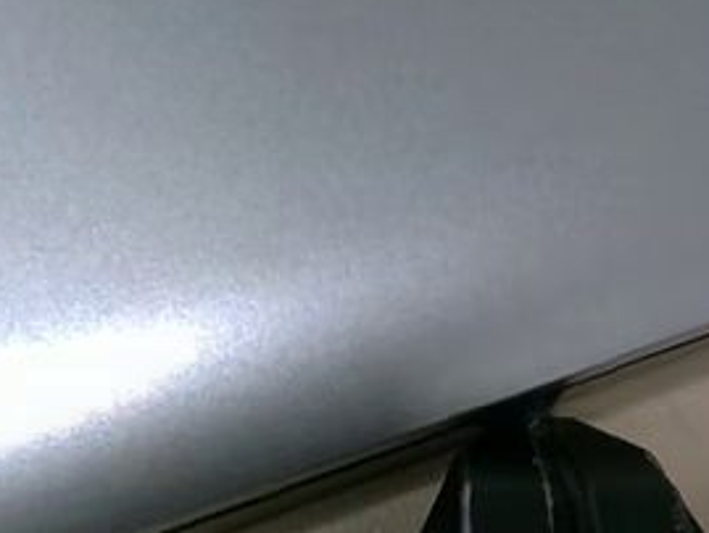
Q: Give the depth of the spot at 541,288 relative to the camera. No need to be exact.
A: 85 millimetres
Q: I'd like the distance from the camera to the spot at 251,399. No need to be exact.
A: 81 millimetres
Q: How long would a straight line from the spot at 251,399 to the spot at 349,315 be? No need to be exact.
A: 10 millimetres
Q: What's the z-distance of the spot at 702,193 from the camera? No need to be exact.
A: 90 millimetres
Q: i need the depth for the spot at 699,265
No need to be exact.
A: 89 millimetres
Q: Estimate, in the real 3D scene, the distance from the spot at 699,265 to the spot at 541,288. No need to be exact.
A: 15 millimetres
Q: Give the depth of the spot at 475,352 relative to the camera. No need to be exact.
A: 84 millimetres
